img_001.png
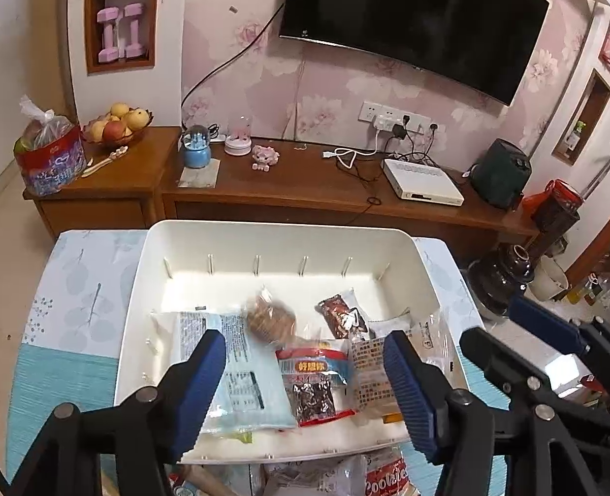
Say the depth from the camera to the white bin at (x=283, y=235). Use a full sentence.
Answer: In this image, the depth of the white bin at (x=283, y=235) is roughly 34 cm.
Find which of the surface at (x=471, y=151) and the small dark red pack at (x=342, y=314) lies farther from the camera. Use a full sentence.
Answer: Comparing how far the surface at (x=471, y=151) and the small dark red pack at (x=342, y=314) are from the camera, the farther is the surface at (x=471, y=151).
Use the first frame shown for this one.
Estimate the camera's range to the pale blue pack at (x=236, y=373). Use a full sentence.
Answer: The photo places the pale blue pack at (x=236, y=373) at a depth of 26 cm.
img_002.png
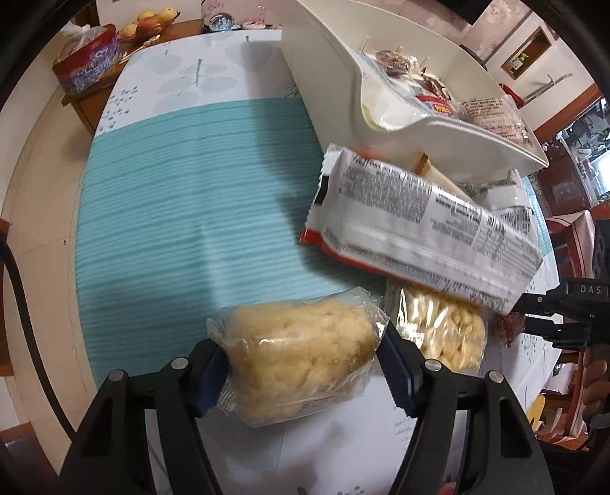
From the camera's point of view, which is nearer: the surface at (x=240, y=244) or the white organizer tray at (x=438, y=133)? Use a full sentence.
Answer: Of the surface at (x=240, y=244) and the white organizer tray at (x=438, y=133), the camera is closer to the white organizer tray at (x=438, y=133).
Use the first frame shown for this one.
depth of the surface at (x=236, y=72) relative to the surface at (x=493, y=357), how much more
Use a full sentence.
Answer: The front-to-back separation from the surface at (x=493, y=357) back to the surface at (x=236, y=72) is 87 cm.
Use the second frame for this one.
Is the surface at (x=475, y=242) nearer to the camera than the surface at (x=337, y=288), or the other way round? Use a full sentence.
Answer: When the surface at (x=337, y=288) and the surface at (x=475, y=242) are compared by distance to the camera, the closer is the surface at (x=475, y=242).
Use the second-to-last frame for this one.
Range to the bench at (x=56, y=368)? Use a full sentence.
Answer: From where the picture was taken, the bench at (x=56, y=368) is about 24 cm away.
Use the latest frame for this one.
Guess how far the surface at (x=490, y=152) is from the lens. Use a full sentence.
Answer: The camera sees the surface at (x=490, y=152) at a depth of 12 cm.
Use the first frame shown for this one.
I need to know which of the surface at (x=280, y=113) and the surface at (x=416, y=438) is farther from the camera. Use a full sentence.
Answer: When the surface at (x=280, y=113) and the surface at (x=416, y=438) are compared by camera distance, the farther is the surface at (x=280, y=113).
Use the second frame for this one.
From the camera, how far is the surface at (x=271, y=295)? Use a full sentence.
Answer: Looking through the camera, the surface at (x=271, y=295) is about 14 cm away.
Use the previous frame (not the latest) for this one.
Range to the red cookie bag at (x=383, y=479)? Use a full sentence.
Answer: From the lens, the red cookie bag at (x=383, y=479) is about 23 cm away.
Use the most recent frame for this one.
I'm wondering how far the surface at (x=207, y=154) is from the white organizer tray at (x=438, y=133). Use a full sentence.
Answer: A string stretched from the white organizer tray at (x=438, y=133) to the surface at (x=207, y=154) would measure 15 cm.
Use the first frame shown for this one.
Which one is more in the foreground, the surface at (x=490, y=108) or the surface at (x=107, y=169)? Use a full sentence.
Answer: The nearer to the camera, of the surface at (x=490, y=108) and the surface at (x=107, y=169), is the surface at (x=107, y=169).
